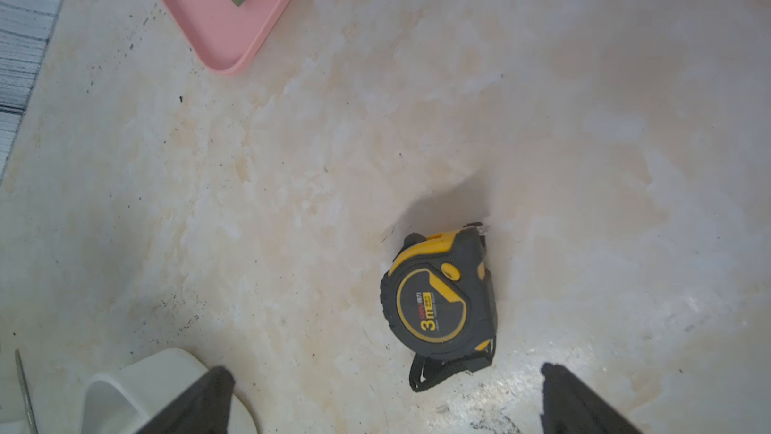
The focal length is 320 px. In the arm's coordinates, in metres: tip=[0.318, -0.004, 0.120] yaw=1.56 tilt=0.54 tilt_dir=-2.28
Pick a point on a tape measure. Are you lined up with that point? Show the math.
Tape measure: pixel (438, 301)
Spot straight below the gripper: (453, 278)
Error right in the picture ≈ -0.007 m
Error up in the picture ≈ -0.013 m
Picture right, in the arm's axes = (cos(yaw), sin(yaw)) = (cos(1.56), sin(1.56)) = (0.011, 1.000)
Picture up, in the arm's axes = (-sin(yaw), cos(yaw)) = (-1.000, 0.011)
Move = error right × picture right + error up × picture up = -0.007 × (0.011, 1.000) + (-0.013) × (-1.000, 0.011) = (0.013, -0.007) m
Goal = tip + move = (0.318, -0.004) + (0.013, -0.007) = (0.331, -0.011) m
Distance to move = √(0.013² + (-0.007)²) = 0.015 m
Lined up (within 0.02 m)? 0.015 < 0.02, so yes
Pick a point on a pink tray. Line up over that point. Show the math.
Pink tray: pixel (227, 30)
Spot straight below the gripper: (453, 278)
Error right in the picture ≈ -0.184 m
Error up in the picture ≈ 0.145 m
Picture right, in the arm's axes = (cos(yaw), sin(yaw)) = (cos(1.56), sin(1.56)) = (0.011, 1.000)
Picture up, in the arm's axes = (-sin(yaw), cos(yaw)) = (-1.000, 0.011)
Move = error right × picture right + error up × picture up = -0.184 × (0.011, 1.000) + 0.145 × (-1.000, 0.011) = (-0.147, -0.182) m
Goal = tip + move = (0.318, -0.004) + (-0.147, -0.182) = (0.171, -0.186) m
Distance to move = √((-0.147)² + (-0.182)²) = 0.234 m
Lined up to begin with (within 0.02 m)? 0.234 ≥ 0.02, so no
